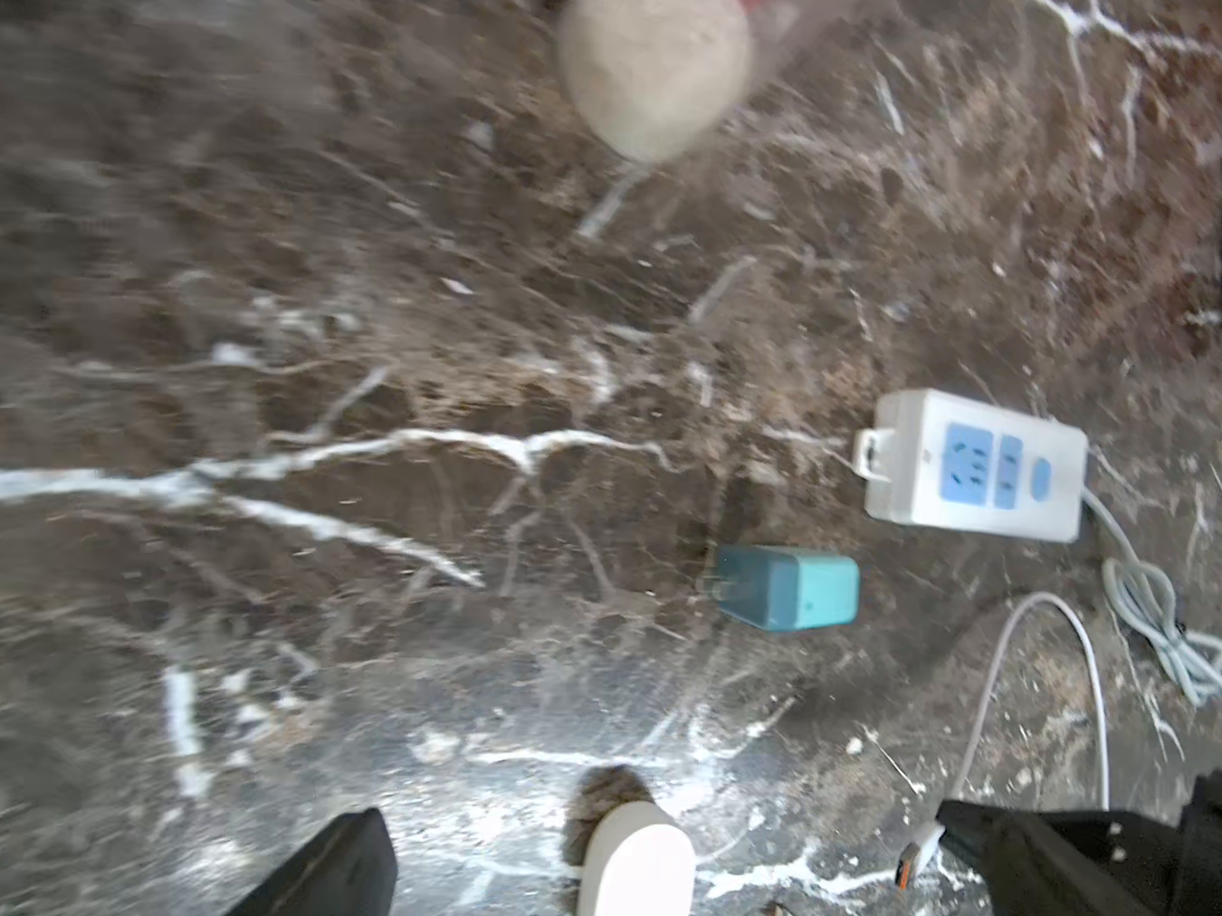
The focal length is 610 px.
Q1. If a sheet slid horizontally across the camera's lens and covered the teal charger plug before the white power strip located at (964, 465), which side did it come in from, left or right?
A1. left

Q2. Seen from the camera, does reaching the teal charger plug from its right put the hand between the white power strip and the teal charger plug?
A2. yes

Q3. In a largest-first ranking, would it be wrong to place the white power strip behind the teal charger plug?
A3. yes

